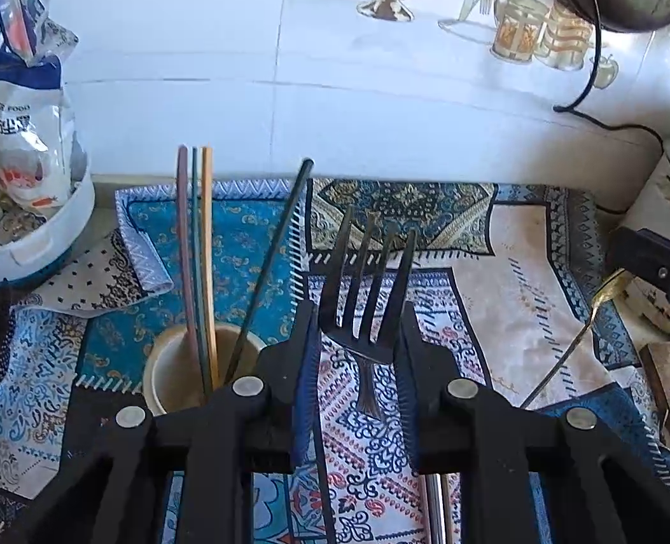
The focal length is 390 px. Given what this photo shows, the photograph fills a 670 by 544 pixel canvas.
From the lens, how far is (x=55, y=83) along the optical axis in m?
0.228

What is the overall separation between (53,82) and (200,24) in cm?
15.2

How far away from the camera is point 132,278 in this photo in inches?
15.20

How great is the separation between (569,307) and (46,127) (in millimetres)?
610

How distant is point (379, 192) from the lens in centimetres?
45.1

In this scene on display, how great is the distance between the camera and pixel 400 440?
32.1cm

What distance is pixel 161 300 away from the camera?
37.8cm

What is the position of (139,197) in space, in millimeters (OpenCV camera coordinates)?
(-231, -80, 414)

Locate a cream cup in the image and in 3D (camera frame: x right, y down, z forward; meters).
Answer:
[165,368], at (-0.116, 0.069, 0.248)

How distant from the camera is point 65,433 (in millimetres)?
268

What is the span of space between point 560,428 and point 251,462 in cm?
6.3

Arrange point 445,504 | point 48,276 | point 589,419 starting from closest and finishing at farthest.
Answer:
point 589,419
point 445,504
point 48,276

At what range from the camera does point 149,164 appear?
41.6 centimetres

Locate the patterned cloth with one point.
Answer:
[536, 288]

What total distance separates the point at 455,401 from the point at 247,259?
0.374 metres

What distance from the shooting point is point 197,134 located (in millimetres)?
394

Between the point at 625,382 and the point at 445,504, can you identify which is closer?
the point at 445,504

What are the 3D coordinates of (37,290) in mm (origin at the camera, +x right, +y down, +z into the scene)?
(-298, 31, 309)

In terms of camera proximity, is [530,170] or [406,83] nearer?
[406,83]
